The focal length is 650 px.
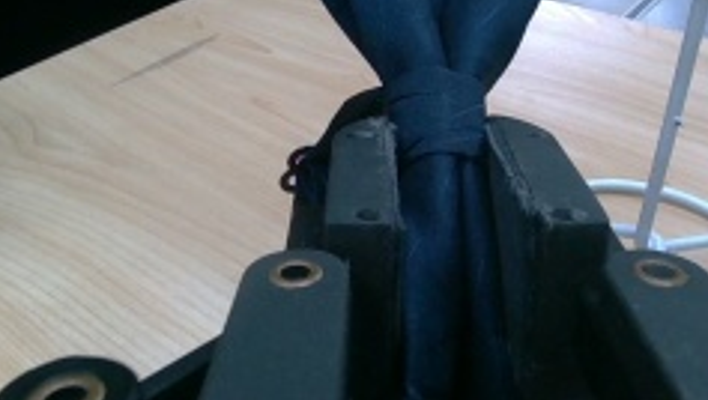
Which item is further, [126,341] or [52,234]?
[52,234]

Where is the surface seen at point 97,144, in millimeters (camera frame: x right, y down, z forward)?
(-148, -33, 381)

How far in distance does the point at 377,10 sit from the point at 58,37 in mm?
1196

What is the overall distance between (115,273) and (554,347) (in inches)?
10.38

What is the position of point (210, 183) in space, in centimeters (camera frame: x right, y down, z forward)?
(-7.5, -0.9, 34.8)

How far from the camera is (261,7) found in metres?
0.517

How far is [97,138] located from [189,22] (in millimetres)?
154

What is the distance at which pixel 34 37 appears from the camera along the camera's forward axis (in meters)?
1.110

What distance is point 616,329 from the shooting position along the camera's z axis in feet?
0.208

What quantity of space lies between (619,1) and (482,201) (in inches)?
86.41

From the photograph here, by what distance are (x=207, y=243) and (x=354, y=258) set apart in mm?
252

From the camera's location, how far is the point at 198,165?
361 millimetres

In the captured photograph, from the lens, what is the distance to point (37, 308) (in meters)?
0.289

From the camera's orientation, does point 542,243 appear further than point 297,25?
No

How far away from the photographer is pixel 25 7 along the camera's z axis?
1077 mm

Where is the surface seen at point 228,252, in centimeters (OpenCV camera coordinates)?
(-5.8, 2.4, 30.9)

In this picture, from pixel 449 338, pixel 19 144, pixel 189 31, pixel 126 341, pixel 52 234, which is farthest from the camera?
pixel 189 31

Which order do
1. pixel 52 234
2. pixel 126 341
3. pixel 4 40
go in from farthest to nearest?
pixel 4 40 → pixel 52 234 → pixel 126 341

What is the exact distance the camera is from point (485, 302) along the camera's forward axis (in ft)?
0.269

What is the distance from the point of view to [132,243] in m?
0.317

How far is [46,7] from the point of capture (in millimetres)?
1103

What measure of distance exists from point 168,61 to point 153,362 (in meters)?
0.253

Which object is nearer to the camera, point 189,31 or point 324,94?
point 324,94
